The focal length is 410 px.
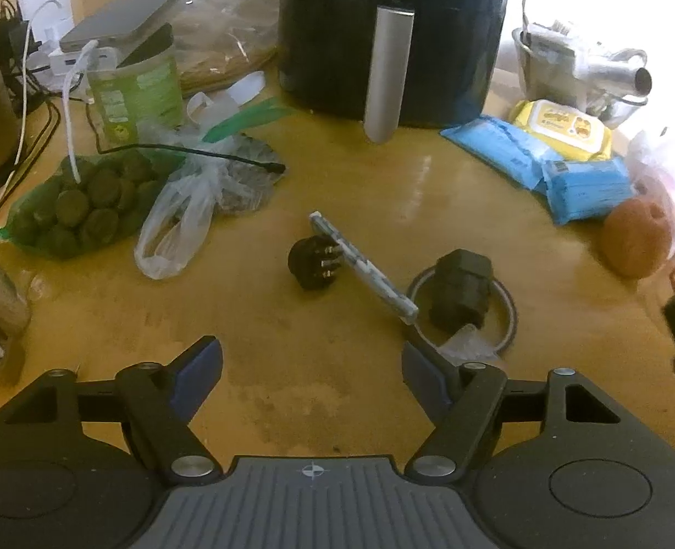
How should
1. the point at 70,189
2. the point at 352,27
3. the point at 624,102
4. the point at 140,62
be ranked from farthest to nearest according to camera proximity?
1. the point at 624,102
2. the point at 352,27
3. the point at 140,62
4. the point at 70,189

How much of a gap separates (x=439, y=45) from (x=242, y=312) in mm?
316

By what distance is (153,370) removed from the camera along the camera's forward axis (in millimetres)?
100

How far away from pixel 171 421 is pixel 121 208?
0.900 ft

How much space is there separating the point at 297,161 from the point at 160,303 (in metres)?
0.192

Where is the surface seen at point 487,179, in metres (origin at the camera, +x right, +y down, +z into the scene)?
(0.156, -0.096, 0.396)

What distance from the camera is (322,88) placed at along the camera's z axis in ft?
1.345

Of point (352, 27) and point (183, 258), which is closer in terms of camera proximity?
point (183, 258)

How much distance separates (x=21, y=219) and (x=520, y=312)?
0.419m

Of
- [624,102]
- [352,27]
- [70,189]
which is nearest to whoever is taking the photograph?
[70,189]

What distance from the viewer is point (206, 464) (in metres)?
0.060

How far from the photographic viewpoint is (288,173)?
0.372m

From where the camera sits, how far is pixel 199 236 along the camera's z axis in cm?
30.9

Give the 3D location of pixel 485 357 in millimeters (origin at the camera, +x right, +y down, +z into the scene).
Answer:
(98, 56, 256)

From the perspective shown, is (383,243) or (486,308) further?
(383,243)

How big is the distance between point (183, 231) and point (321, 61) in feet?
0.753

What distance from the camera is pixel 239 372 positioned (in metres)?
0.254

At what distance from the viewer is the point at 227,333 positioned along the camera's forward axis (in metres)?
0.269

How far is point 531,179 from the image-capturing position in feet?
1.252

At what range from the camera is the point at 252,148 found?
1.212ft

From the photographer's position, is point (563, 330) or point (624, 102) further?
point (624, 102)

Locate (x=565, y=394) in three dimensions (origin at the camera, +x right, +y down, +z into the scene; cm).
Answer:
(5.1, 2.7, 7.8)

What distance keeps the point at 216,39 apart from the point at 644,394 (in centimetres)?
62.7
